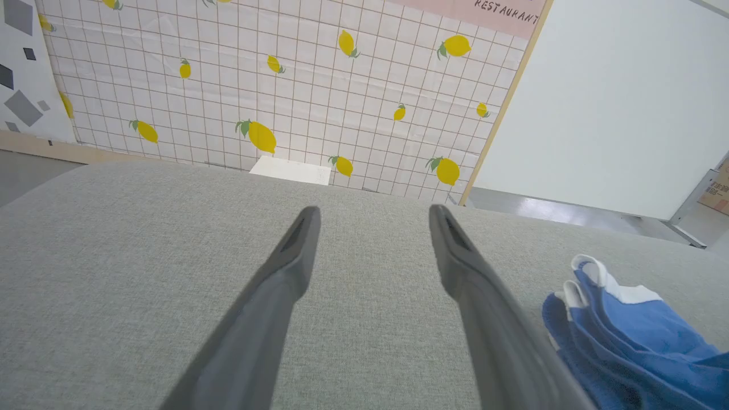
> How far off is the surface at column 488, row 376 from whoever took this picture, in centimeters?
6
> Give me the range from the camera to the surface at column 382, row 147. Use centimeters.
87
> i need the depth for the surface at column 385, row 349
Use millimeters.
192
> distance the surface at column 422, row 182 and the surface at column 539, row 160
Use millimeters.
534
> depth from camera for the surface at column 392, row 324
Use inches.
8
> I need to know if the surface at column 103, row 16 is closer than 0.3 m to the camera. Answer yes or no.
No
